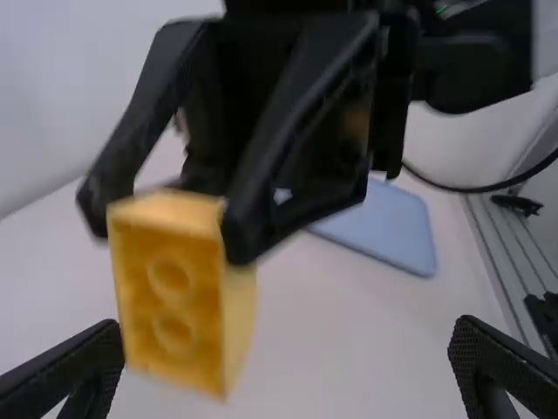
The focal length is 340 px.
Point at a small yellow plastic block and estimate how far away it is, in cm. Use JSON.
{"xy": [174, 288], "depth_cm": 7.6}
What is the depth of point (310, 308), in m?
0.425
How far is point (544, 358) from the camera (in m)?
0.068
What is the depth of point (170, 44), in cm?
11.0
